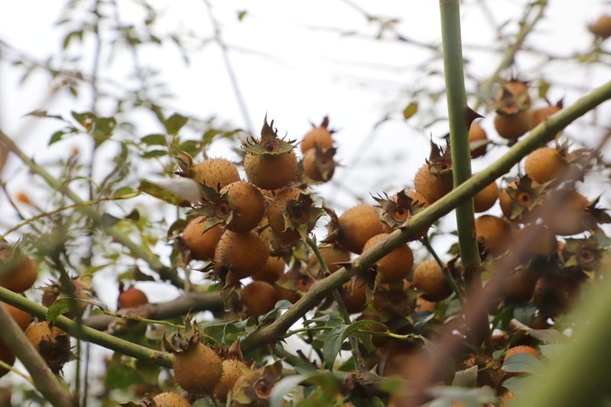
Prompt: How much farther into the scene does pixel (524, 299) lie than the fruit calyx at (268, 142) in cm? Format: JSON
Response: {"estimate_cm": 6.6}

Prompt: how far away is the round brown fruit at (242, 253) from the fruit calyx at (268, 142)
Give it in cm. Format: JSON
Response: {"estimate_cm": 4.5}

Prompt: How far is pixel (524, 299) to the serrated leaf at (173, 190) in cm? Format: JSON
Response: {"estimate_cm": 19.9}

